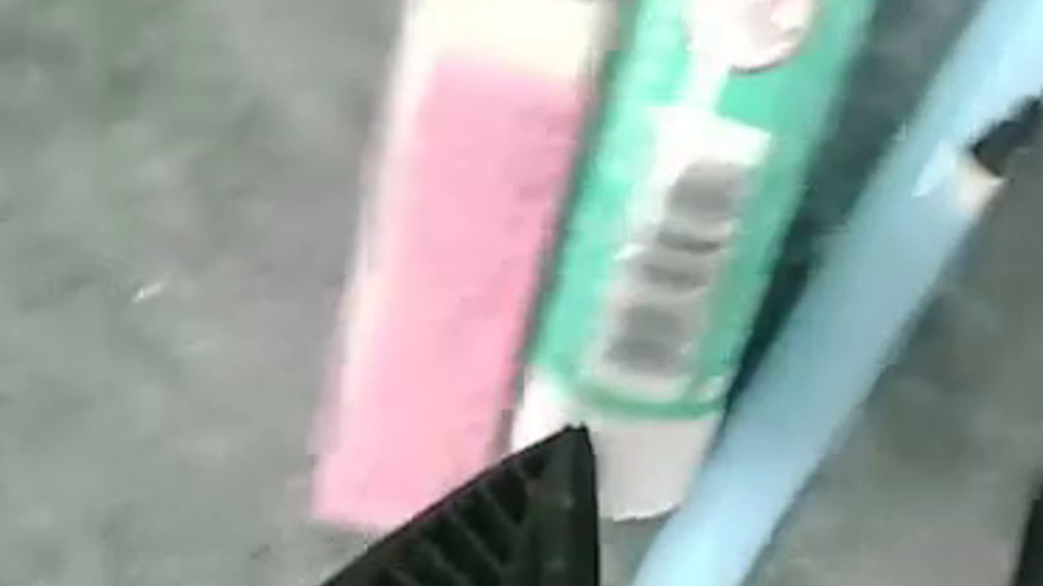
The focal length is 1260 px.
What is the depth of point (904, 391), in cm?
13.8
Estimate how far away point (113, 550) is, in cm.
15.1
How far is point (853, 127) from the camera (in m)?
0.126
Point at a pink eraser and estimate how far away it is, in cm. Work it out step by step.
Pixel: (503, 35)
Edge pixels: (364, 224), (546, 261)
Size in pixels = sqrt((546 - 364)**2 + (261 - 224)**2) = 186 px
True size ~ 1.6 cm
Depth = focal length * true size / size in pixels = 1260 * 1.6 / 186 = 10.8 cm
